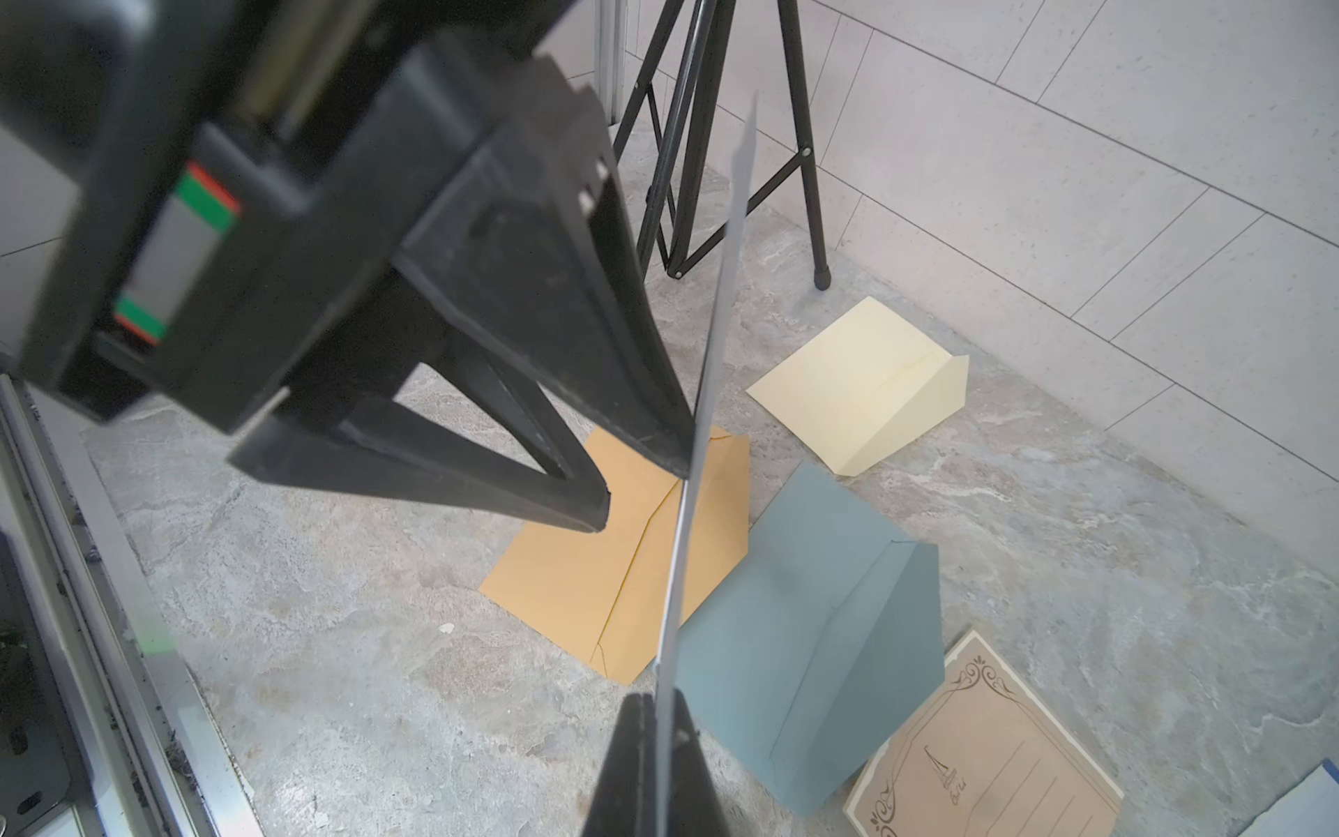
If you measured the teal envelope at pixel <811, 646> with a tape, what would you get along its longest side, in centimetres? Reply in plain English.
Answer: around 21.9 centimeters
